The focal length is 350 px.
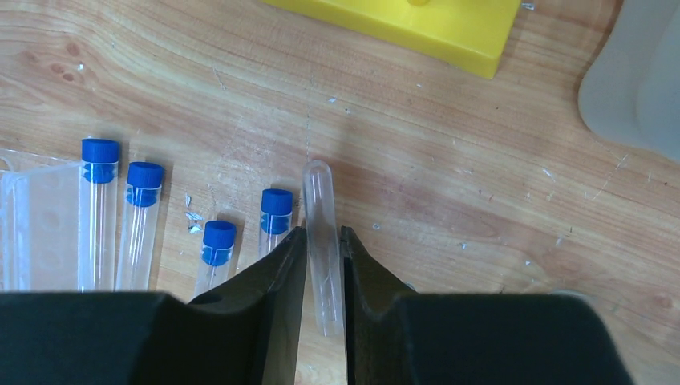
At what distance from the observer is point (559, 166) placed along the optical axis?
0.467ft

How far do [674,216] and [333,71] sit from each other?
0.511 feet

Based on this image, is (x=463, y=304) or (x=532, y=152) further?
(x=532, y=152)

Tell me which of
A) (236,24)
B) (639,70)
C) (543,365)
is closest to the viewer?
(543,365)

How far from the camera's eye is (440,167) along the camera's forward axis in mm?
144

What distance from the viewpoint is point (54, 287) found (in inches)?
6.28

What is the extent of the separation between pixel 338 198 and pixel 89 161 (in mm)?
103

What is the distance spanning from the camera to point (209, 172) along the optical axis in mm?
148

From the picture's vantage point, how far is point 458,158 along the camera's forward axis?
0.143m

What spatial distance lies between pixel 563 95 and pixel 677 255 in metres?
0.088

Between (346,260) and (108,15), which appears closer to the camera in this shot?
(346,260)

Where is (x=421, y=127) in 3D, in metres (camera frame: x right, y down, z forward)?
(0.035, -0.026, 0.141)

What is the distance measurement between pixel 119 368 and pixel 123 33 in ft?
0.490

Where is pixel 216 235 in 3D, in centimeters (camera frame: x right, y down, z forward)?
(-5.0, 1.9, 14.2)

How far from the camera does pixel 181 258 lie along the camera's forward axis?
157 millimetres

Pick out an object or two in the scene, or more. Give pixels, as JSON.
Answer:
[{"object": "thin clear glass tube", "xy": [317, 192]}]

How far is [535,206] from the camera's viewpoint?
0.146 meters

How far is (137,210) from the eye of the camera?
0.493ft
